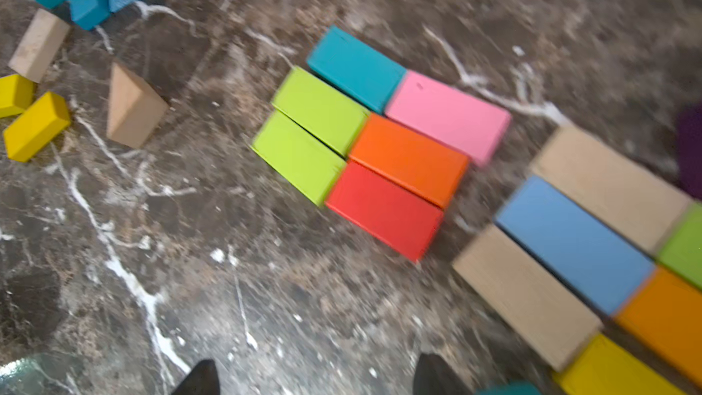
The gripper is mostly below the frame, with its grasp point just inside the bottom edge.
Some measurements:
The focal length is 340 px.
Along the tool's pointing axis, how far past the tip is the light blue brick at pixel (344, 61)? Round it.
0.16 meters
Do you know how far the fingertips are from the yellow brick at pixel (45, 119)? Round it.
0.32 meters
Under 0.1 meters from my fingertips to the marble at pixel (92, 266)?
no
What translation, sideways and vertical only, points the jaws at the light blue brick at pixel (344, 61)? Round it.
0.01 meters right; 0.06 meters up
